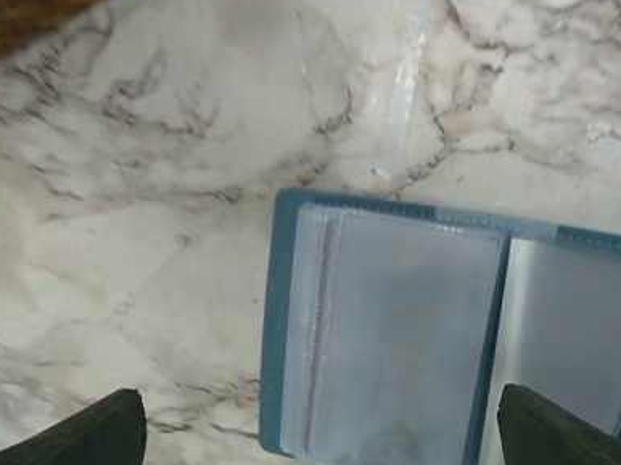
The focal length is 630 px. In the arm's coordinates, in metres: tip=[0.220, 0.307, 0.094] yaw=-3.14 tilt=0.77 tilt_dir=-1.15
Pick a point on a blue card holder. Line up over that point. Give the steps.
Blue card holder: pixel (518, 341)
Spot straight below the gripper: (398, 346)
Error right in the image ≈ 0.038 m
Error up in the image ≈ 0.004 m
Image right, in the arm's axes = (cos(yaw), sin(yaw)) = (cos(-3.14), sin(-3.14)) = (-1.000, -0.002)
Image up, in the arm's axes = (-sin(yaw), cos(yaw)) = (0.002, -1.000)
Move = error right × image right + error up × image up = 0.038 × (-1.000, -0.002) + 0.004 × (0.002, -1.000) = (-0.038, -0.004) m
New position = tip + move = (0.220, 0.307) + (-0.038, -0.004) = (0.182, 0.303) m
Length of the move = √((-0.038)² + (-0.004)²) = 0.038 m
Lined up to begin with (within 0.02 m)? 0.038 ≥ 0.02, so no
